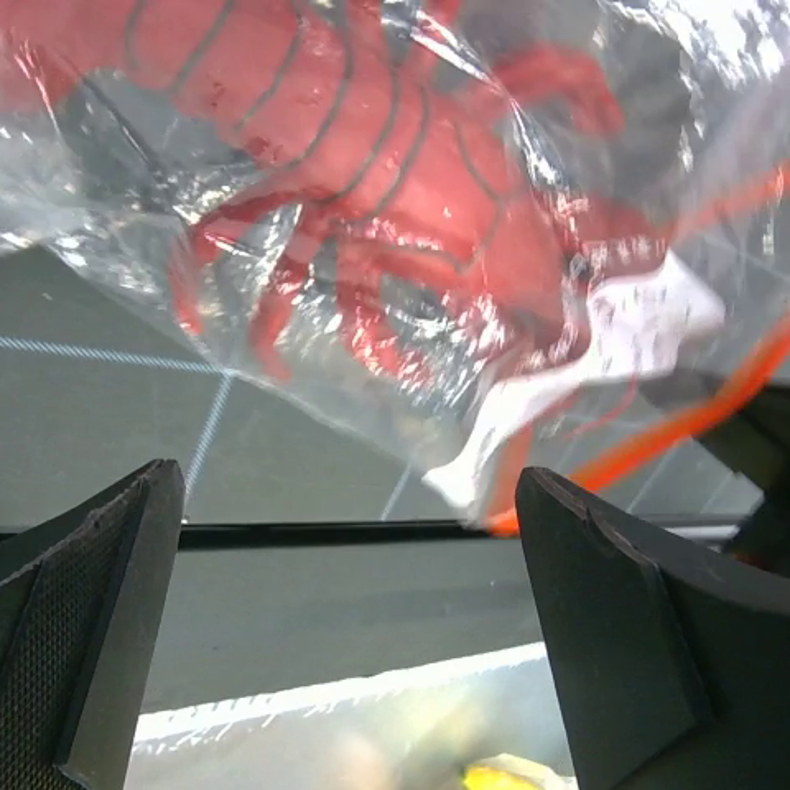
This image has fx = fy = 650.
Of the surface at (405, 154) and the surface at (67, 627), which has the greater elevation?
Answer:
surface at (67, 627)
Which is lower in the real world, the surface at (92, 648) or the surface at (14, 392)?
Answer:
surface at (14, 392)
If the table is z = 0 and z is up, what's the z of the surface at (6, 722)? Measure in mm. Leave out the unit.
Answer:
138
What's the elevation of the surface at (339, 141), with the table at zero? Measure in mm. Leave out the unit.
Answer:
16
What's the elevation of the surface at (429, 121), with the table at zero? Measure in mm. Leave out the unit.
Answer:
16
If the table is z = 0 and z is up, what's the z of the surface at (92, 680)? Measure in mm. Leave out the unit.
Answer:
126
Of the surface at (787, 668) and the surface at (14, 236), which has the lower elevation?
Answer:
surface at (14, 236)
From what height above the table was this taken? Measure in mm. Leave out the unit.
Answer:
191
